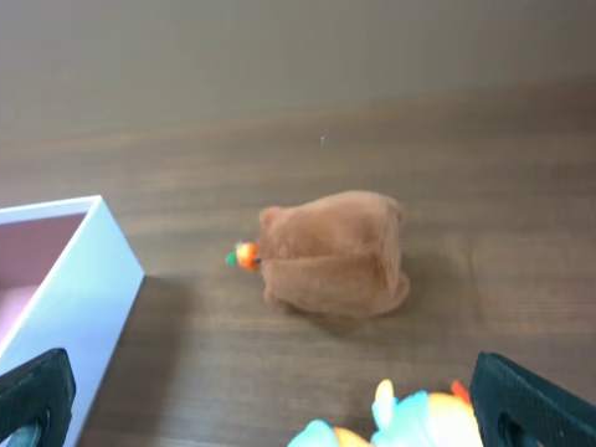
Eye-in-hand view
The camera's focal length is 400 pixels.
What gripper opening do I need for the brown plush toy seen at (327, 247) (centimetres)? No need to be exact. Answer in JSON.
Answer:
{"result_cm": 7}
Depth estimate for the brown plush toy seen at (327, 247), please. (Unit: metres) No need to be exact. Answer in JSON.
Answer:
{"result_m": 0.24}
